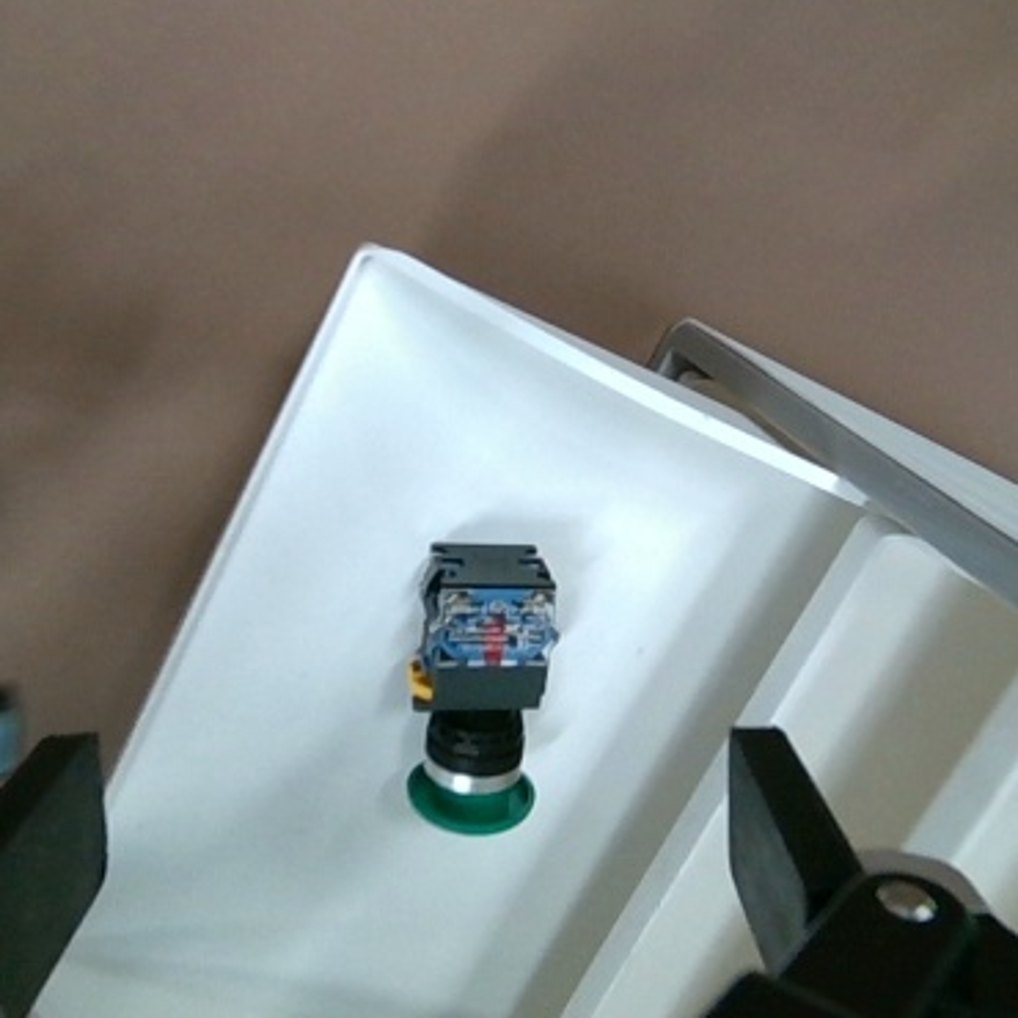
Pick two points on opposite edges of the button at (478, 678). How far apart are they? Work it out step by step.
Actual span: about 8.4 cm
Edges: (459, 833), (496, 546)
Span in pixels = sqrt((496 - 459)^2 + (833 - 546)^2) = 289 px
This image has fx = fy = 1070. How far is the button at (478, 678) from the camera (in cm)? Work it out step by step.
Depth = focal length * actual span / span in pixels = 1070 * 8.4 / 289 = 31.1 cm
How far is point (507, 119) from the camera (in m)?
0.364
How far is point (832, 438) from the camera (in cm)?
27.4
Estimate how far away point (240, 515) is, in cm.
29.6
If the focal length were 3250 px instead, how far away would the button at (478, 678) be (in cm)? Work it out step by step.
Depth = focal length * actual span / span in pixels = 3250 * 8.4 / 289 = 94.5 cm
